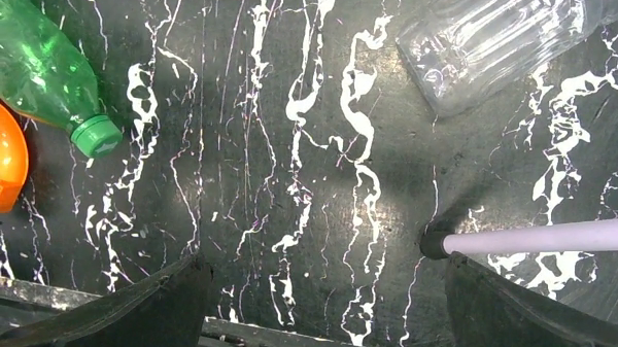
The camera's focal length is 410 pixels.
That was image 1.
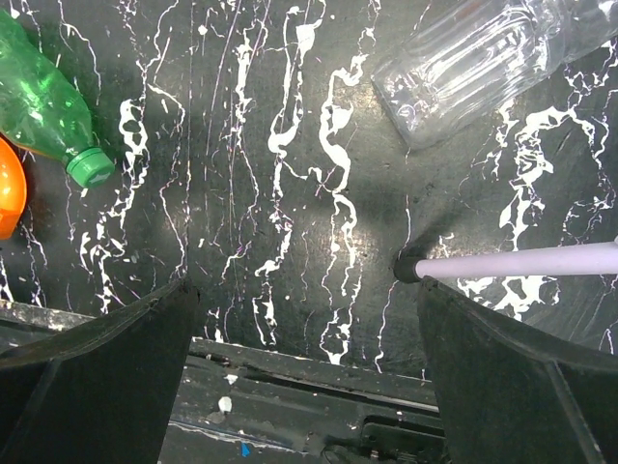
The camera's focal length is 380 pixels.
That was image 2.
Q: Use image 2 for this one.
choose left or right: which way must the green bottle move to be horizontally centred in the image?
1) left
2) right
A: 2) right
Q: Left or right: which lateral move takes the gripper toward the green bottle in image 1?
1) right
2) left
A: 2) left
